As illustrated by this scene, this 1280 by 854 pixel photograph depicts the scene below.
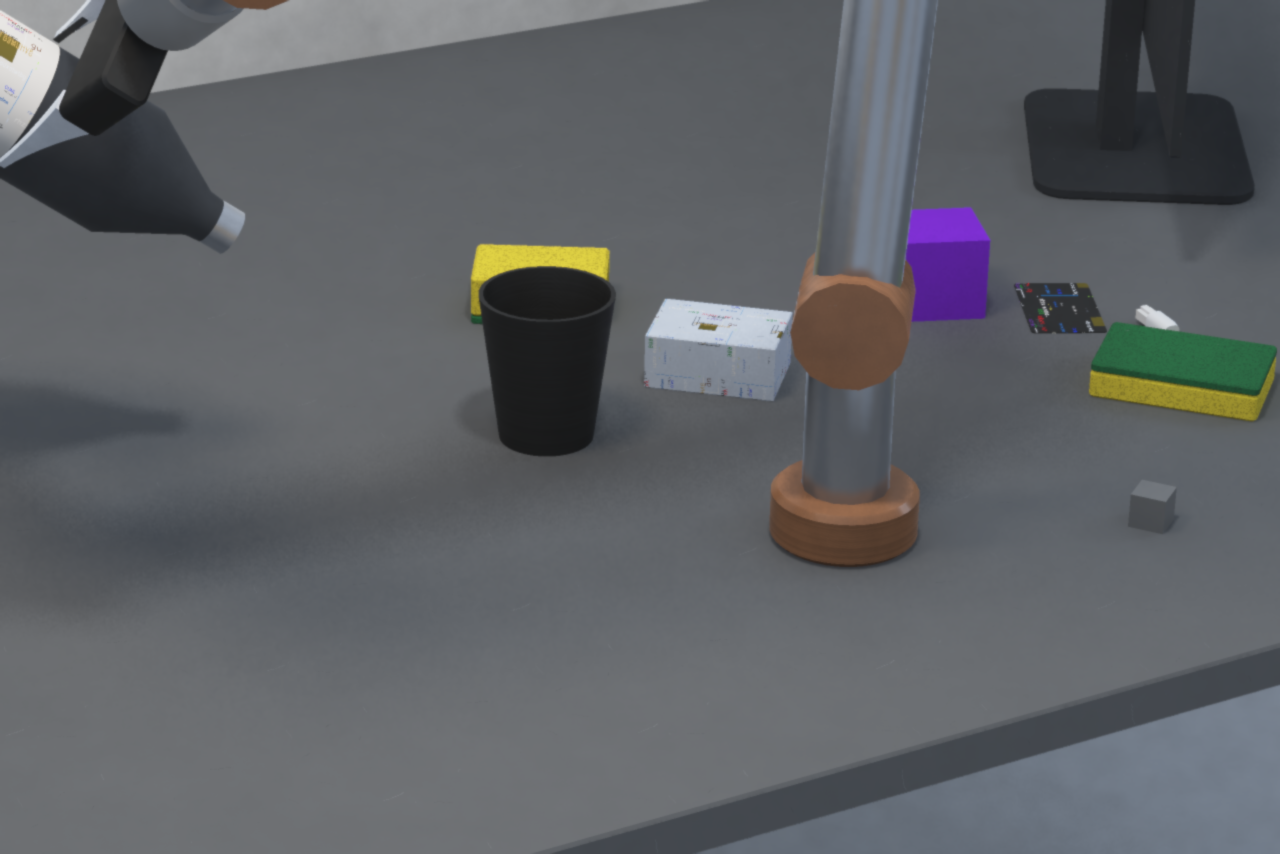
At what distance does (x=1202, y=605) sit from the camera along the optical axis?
6.918 ft

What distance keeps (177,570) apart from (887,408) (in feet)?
1.453

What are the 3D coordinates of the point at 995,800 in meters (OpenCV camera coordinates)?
(0.333, 0.350, 3.278)

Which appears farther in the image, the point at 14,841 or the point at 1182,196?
the point at 1182,196

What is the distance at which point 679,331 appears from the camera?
2359 millimetres

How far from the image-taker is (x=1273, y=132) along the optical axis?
2821mm

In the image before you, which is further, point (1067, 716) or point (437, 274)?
point (437, 274)

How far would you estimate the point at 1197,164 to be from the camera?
8.952ft

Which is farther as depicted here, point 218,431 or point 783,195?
point 783,195

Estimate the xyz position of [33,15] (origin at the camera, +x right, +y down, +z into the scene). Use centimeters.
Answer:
(-48.2, -32.7, 278.1)

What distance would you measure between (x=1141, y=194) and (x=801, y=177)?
0.859 ft

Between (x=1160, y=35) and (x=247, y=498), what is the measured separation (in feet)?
2.641

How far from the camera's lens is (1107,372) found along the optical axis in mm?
2356

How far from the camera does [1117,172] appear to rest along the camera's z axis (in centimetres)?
271.1

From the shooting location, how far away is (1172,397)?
7.704 feet

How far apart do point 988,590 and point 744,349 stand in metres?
0.302

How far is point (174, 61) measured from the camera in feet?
9.375
